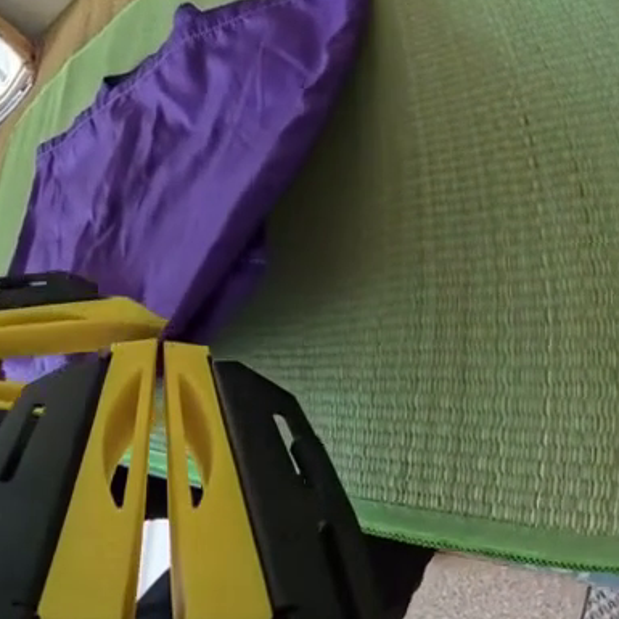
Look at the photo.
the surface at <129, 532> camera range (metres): 0.063
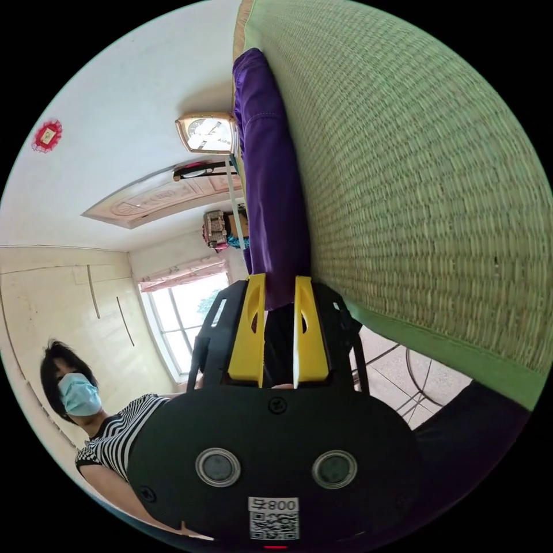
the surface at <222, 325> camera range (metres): 0.078
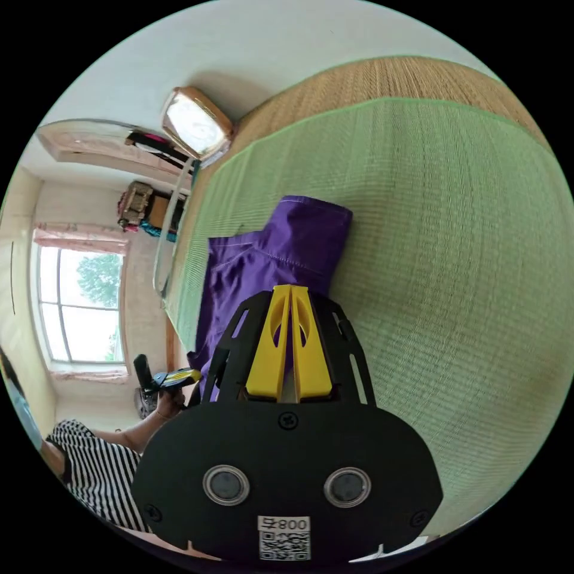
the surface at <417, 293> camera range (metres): 0.128
